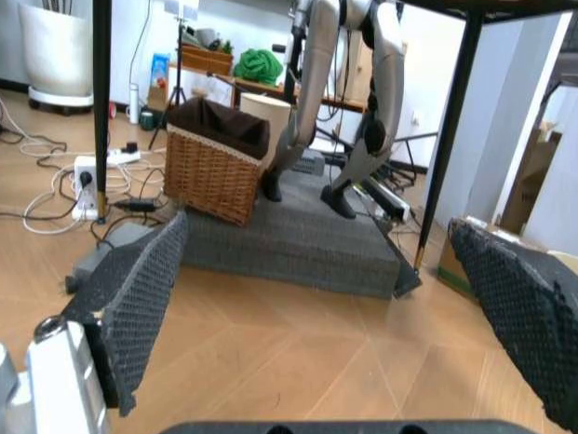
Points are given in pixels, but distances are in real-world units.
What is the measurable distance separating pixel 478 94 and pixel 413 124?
1.218 meters

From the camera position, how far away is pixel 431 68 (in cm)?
267.3

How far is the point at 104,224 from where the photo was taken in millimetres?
1087

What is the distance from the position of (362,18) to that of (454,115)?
1.364 ft

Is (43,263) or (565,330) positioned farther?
(43,263)

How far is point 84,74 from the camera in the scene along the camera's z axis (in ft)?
6.934

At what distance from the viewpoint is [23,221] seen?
1.001 metres

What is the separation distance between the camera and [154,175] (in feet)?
5.071

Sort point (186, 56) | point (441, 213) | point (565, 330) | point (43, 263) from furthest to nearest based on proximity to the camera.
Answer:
point (186, 56) → point (441, 213) → point (43, 263) → point (565, 330)

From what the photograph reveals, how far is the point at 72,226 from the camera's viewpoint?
1030mm

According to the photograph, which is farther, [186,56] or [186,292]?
[186,56]

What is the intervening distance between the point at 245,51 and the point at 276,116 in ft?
3.700

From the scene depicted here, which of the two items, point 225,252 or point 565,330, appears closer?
point 565,330

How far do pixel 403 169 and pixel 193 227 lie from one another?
243.9cm

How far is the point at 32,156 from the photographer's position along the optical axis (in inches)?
56.07

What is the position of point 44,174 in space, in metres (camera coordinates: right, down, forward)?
(-1.082, -0.140, 1.308)

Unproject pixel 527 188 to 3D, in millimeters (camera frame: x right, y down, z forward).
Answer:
(1134, -101, 1435)

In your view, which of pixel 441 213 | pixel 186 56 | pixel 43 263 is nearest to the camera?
pixel 43 263

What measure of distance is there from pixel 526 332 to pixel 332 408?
26.30 inches

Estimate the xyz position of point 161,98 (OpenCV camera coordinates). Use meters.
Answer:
(-0.958, -0.668, 2.253)

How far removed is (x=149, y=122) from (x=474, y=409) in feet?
7.429

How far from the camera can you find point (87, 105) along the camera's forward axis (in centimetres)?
219.0

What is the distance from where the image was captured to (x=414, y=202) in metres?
2.087
